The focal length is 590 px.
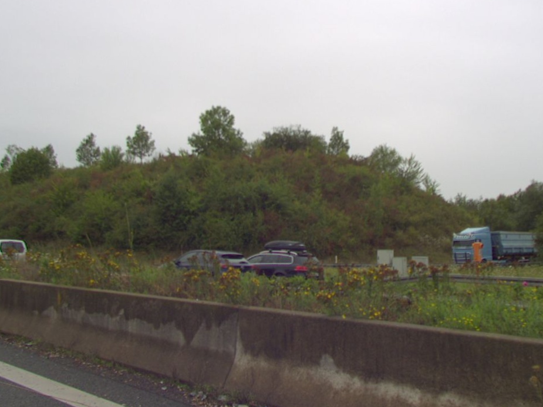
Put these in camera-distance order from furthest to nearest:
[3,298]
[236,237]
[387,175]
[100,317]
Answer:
[387,175] → [236,237] → [3,298] → [100,317]

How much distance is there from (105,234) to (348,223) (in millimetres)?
25740

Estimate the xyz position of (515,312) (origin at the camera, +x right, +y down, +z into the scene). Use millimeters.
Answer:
(1821, 795, 4357)

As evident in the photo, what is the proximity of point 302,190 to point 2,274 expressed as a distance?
56.1 metres

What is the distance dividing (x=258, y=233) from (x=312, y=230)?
5.60 m

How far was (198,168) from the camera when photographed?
2709 inches

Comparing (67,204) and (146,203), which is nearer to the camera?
(146,203)

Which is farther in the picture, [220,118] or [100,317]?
[220,118]

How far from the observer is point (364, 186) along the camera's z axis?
2869 inches

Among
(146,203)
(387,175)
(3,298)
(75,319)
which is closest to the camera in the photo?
(75,319)

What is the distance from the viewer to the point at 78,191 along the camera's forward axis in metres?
74.8

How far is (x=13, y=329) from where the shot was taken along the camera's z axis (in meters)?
8.60

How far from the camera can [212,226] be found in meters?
58.6

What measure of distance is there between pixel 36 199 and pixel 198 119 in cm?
2321

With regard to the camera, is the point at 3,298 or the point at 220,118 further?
the point at 220,118

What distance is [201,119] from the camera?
80.2 meters

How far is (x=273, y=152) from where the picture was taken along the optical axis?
77538 mm

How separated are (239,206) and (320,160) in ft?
61.5

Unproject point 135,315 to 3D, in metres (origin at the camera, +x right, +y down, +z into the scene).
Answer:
(-1.55, 1.24, 6.61)

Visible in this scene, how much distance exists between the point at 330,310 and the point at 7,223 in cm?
7690

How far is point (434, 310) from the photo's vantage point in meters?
4.74

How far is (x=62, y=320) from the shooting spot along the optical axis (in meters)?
7.85

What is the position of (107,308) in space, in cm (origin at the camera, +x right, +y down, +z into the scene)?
(-200, 124, 705)
